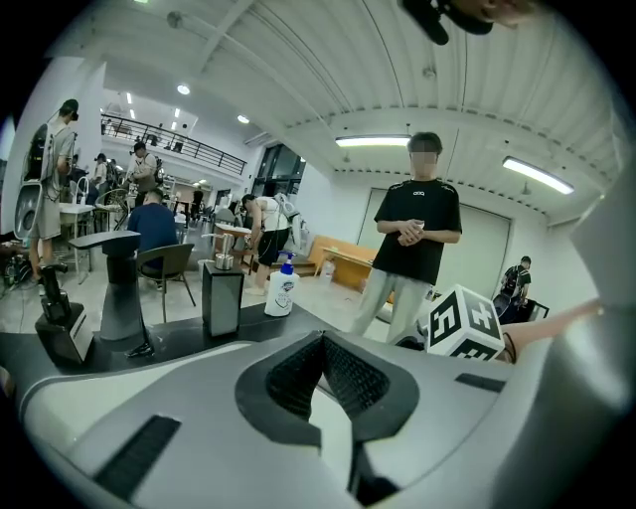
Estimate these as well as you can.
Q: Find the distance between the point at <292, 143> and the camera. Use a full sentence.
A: The distance between the lens and the point at <292, 143> is 2.53 m.
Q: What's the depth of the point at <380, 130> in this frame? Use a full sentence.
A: The estimated depth of the point at <380, 130> from the camera is 1.81 m.
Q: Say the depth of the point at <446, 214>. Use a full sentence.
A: The estimated depth of the point at <446, 214> from the camera is 0.70 m.
